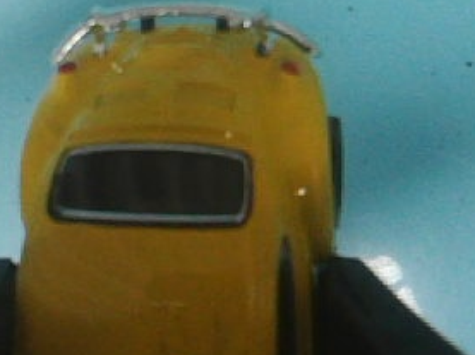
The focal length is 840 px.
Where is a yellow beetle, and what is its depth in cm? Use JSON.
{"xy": [179, 174], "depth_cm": 10.5}
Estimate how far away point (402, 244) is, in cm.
20.7
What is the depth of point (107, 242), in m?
0.102
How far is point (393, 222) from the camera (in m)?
0.207
